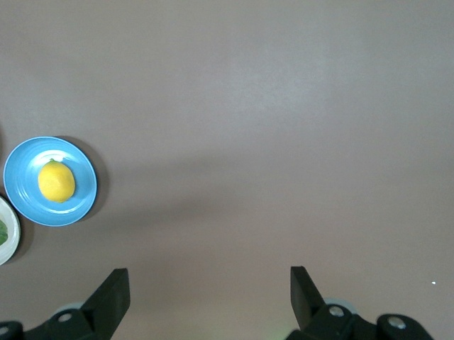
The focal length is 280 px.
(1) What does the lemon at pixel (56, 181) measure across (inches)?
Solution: Something like 3.0 inches.
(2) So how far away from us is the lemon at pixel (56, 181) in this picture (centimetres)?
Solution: About 53.8 centimetres.
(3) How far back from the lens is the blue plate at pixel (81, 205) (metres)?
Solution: Depth: 0.597 metres.
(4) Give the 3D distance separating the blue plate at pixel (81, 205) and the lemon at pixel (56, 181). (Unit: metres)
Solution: My estimate is 0.082 metres.
